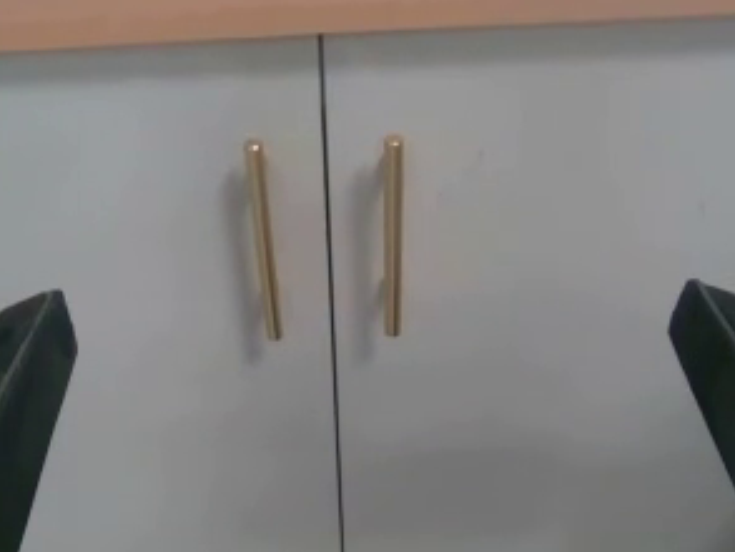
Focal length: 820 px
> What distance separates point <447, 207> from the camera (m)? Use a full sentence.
The estimated depth of point <447, 207> from the camera is 0.518 meters.
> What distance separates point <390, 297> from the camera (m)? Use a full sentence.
The estimated depth of point <390, 297> from the camera is 0.529 meters.
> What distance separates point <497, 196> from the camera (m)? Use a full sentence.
The estimated depth of point <497, 196> from the camera is 0.517 meters.
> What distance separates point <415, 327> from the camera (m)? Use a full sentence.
The estimated depth of point <415, 327> from the camera is 0.579 meters.
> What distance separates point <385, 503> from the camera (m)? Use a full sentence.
The estimated depth of point <385, 503> from the camera is 0.700 meters.
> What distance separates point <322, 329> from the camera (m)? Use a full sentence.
The estimated depth of point <322, 329> from the camera is 0.574 meters.
